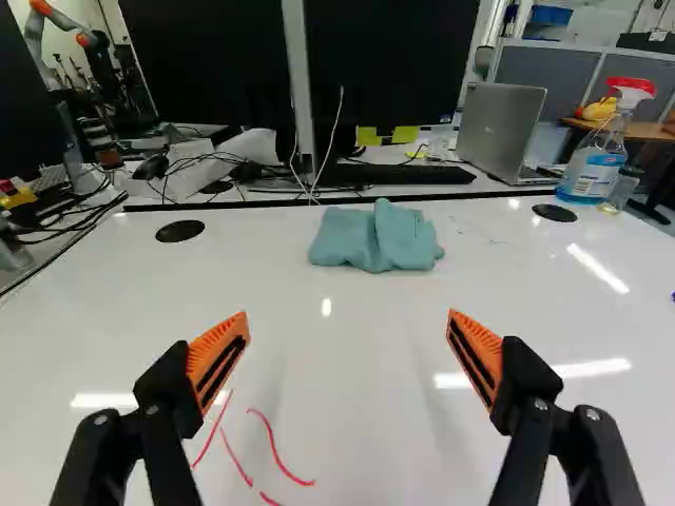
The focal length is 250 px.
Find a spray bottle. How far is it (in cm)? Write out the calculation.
Position in the image: (598, 157)
Edges: (589, 132), (625, 149)
Span in pixels = √((625 - 589)² + (149 - 132)²) = 40 px
True span ≈ 8.4 cm
Depth = focal length × true span / span in pixels = 250 × 8.4 / 40 = 52.5 cm
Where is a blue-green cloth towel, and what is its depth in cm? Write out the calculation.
Position in the image: (387, 237)
Edges: (316, 235), (435, 235)
Span in pixels = 435 - 316 = 119 px
True span ≈ 22.2 cm
Depth = focal length × true span / span in pixels = 250 × 22.2 / 119 = 46.6 cm
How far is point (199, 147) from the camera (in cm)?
61.9
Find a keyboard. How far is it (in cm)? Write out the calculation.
Position in the image: (341, 174)
Edges: (322, 174), (474, 174)
Span in pixels = 474 - 322 = 152 px
True span ≈ 42.6 cm
Depth = focal length × true span / span in pixels = 250 × 42.6 / 152 = 70.1 cm
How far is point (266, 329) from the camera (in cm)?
30.7
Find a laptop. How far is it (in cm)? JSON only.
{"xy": [500, 116], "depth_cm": 68.3}
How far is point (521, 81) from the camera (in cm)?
192.4
